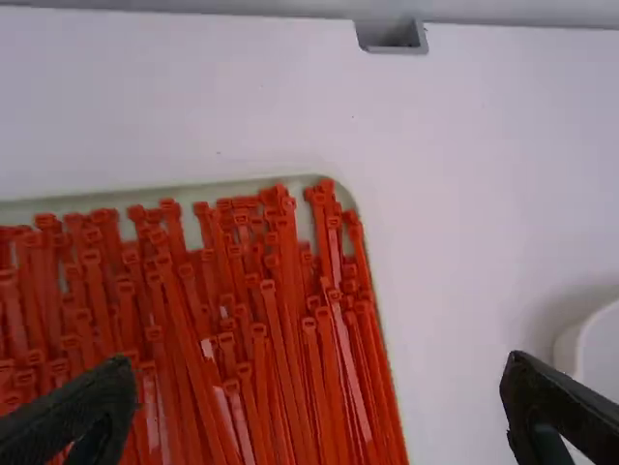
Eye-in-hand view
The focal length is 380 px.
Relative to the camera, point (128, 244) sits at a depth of 225 millimetres.
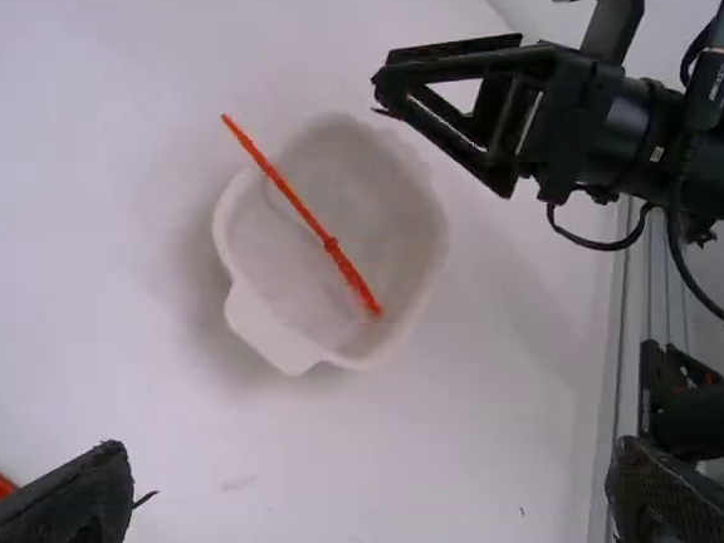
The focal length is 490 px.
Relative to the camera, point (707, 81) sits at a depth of 229 millimetres.
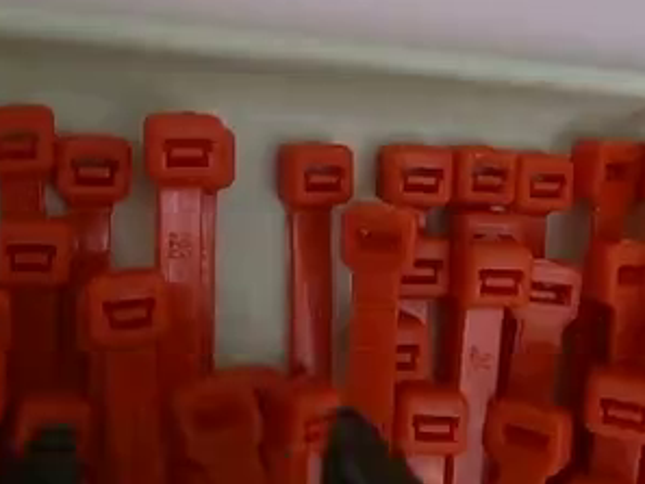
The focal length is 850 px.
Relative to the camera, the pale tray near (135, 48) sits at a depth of 101 millimetres.
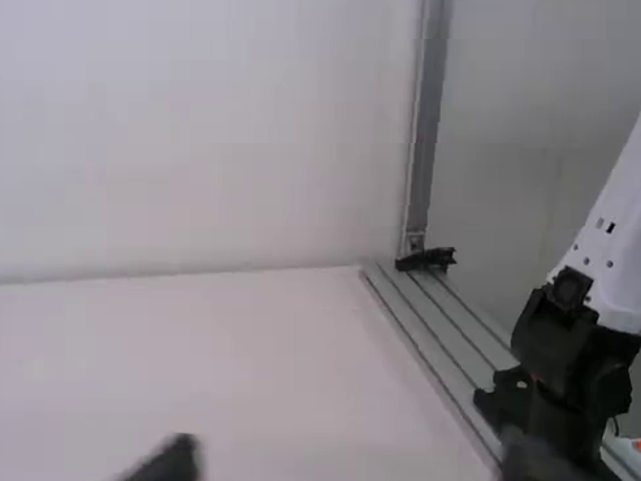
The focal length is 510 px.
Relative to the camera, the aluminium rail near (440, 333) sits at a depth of 659 millimetres.
